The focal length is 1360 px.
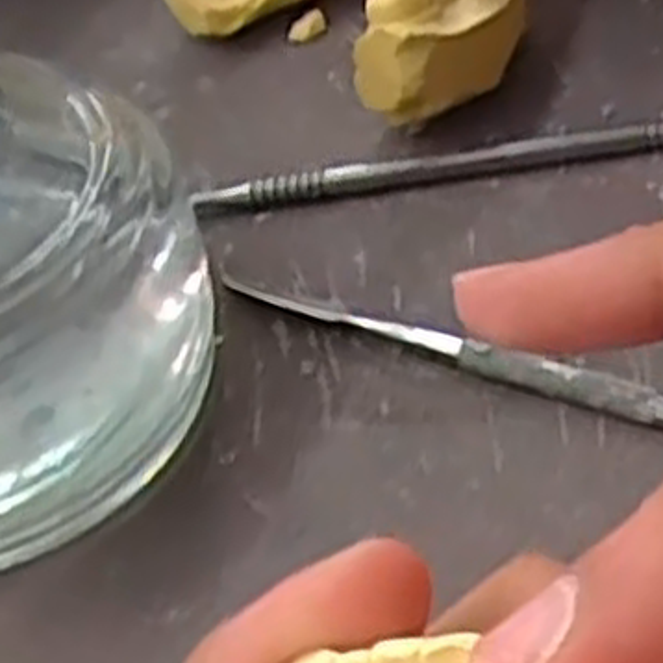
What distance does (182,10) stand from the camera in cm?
26.8

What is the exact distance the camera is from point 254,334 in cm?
22.1

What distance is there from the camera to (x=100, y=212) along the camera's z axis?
0.193 m

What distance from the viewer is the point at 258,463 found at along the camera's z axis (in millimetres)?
204

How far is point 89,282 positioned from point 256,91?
0.274 feet

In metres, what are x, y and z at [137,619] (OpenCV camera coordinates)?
(-0.026, 0.039, 0.191)

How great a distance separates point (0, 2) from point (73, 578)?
15.0cm

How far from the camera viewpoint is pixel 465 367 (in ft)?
0.686

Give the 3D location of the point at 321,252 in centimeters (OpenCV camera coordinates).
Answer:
(-0.2, -1.3, 23.2)

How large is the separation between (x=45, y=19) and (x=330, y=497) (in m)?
0.143

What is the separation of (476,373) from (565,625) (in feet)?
0.377

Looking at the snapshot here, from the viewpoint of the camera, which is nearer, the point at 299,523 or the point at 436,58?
the point at 299,523

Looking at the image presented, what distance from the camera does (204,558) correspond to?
19.6cm

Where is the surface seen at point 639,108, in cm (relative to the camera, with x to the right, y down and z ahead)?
(5.7, -4.1, 24.5)

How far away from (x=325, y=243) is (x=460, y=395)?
42mm

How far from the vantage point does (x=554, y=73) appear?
256 millimetres

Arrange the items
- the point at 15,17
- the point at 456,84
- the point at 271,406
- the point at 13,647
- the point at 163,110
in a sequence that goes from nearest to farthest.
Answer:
1. the point at 13,647
2. the point at 271,406
3. the point at 456,84
4. the point at 163,110
5. the point at 15,17

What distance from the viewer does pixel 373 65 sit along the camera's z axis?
23.2cm

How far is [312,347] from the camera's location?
21.8 centimetres

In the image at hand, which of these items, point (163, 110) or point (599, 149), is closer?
point (599, 149)

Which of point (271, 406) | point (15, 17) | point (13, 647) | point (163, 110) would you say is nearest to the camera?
point (13, 647)

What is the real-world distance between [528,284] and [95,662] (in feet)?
0.285

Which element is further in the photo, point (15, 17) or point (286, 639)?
point (15, 17)
